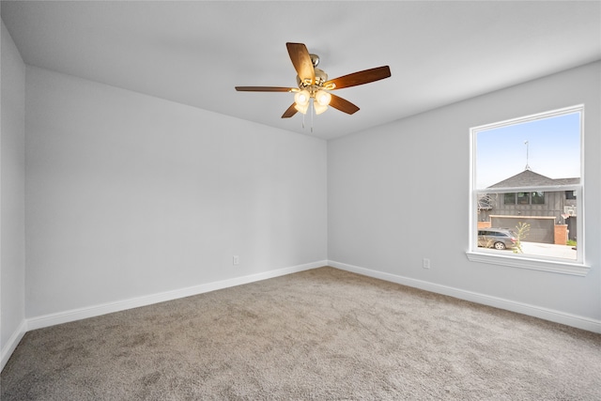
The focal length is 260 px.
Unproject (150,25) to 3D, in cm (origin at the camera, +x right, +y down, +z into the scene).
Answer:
(-112, -130, 196)

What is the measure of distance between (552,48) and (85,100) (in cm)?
441

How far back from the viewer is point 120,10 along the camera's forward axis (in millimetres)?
1812

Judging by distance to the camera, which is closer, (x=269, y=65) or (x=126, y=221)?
(x=269, y=65)

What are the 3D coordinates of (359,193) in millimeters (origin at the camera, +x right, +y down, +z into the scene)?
(1024, -115, 4598)

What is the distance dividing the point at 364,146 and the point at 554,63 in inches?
95.9

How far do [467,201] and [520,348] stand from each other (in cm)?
169

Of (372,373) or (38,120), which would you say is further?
(38,120)

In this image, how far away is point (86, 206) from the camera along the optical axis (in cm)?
276

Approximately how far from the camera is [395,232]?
406 cm

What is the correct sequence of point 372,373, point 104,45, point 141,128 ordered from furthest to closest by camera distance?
point 141,128, point 104,45, point 372,373

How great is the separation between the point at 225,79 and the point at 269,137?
5.34 ft

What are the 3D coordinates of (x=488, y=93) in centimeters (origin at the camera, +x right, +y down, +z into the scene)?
(221, -125, 309)

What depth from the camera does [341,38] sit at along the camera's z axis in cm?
209

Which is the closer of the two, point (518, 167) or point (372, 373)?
point (372, 373)

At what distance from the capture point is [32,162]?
2.50 meters

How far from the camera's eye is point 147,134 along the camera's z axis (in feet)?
10.4

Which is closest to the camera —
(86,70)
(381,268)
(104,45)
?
(104,45)

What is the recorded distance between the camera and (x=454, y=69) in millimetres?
2543

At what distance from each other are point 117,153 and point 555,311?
4.89 meters

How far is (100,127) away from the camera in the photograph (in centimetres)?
286

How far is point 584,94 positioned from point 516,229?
1.46 metres

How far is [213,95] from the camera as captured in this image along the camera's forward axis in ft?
10.3
